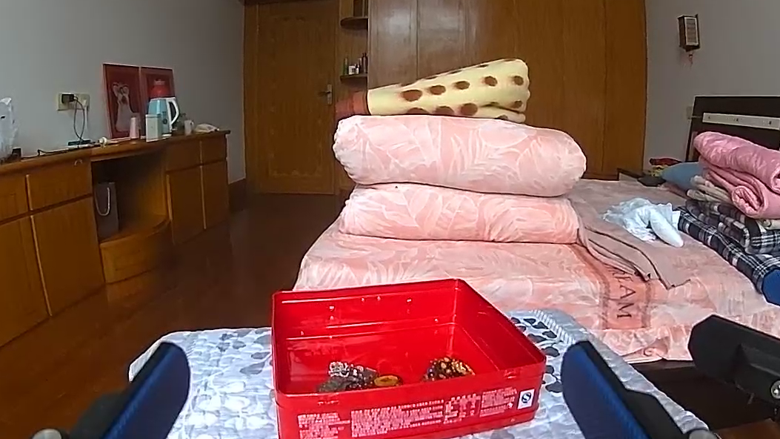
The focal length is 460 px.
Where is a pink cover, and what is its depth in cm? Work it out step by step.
Location: (432, 150)
Endpoints: (334, 146), (585, 162)
Size in pixels = √((585 - 334)² + (162 - 146)²) = 252 px
Physical size ≈ 64.8 cm
Depth = focal length · physical size / size in pixels = 460 · 64.8 / 252 = 118.3 cm
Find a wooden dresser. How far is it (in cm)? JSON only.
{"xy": [9, 260], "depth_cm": 119.3}
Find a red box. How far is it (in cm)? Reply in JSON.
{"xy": [408, 324], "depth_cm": 58.9}
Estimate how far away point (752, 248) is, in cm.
87.7
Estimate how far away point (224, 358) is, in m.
0.51
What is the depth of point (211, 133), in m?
2.74
